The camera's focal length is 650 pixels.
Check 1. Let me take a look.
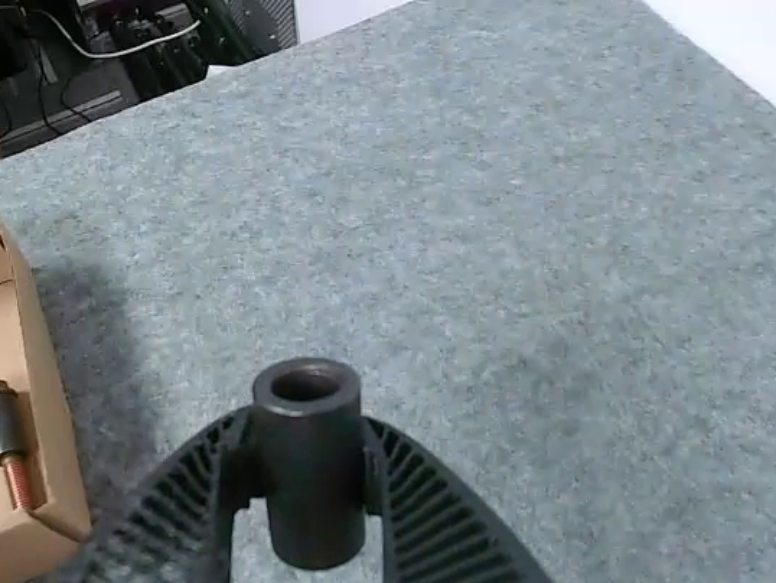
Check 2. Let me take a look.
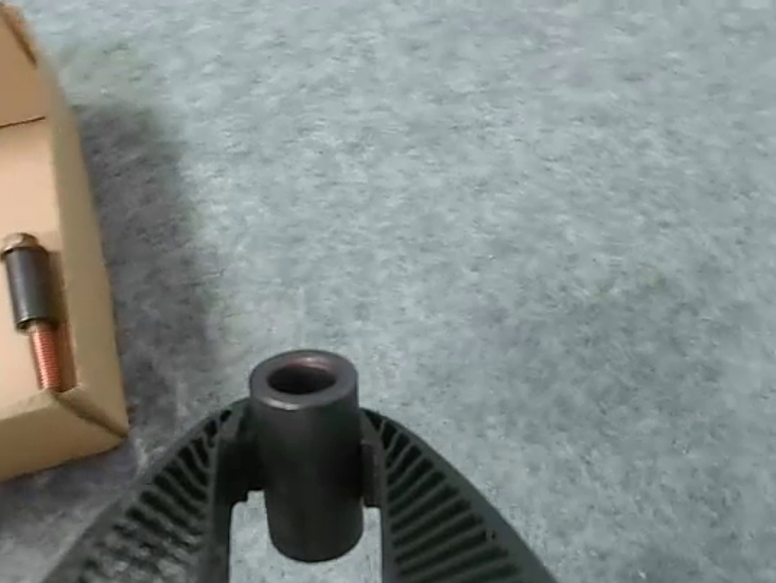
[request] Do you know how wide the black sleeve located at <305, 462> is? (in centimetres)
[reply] 2.0cm
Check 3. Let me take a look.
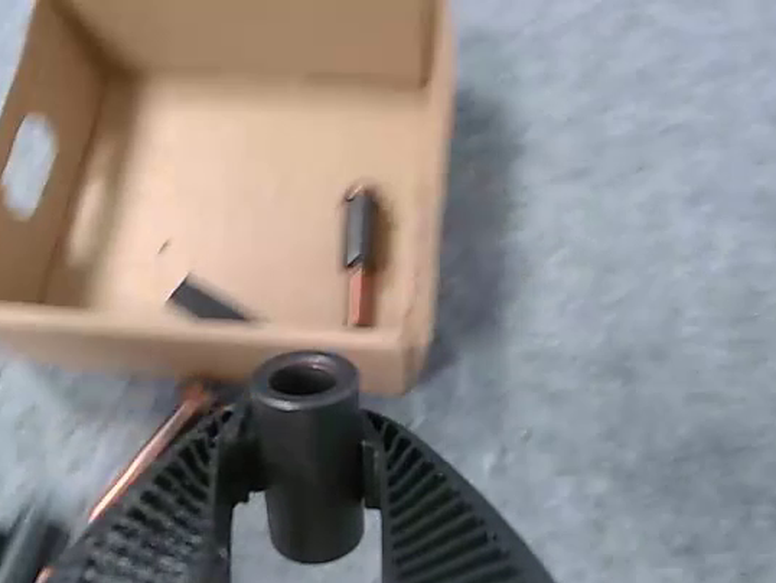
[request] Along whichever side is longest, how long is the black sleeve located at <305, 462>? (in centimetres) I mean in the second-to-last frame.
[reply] 4.3cm
